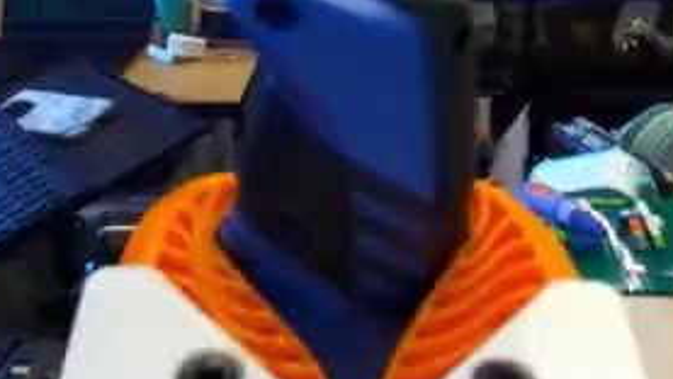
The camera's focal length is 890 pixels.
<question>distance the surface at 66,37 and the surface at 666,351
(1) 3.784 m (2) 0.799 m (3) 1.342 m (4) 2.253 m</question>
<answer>(3) 1.342 m</answer>
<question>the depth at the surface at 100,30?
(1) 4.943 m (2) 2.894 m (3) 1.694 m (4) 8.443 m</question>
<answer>(3) 1.694 m</answer>
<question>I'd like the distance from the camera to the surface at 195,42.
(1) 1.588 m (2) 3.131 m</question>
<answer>(1) 1.588 m</answer>
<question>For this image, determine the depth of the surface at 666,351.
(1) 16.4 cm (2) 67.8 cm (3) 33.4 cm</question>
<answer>(2) 67.8 cm</answer>
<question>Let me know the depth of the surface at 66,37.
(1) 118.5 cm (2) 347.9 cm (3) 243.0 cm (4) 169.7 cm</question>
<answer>(4) 169.7 cm</answer>
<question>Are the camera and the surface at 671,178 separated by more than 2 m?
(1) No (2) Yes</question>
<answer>(1) No</answer>
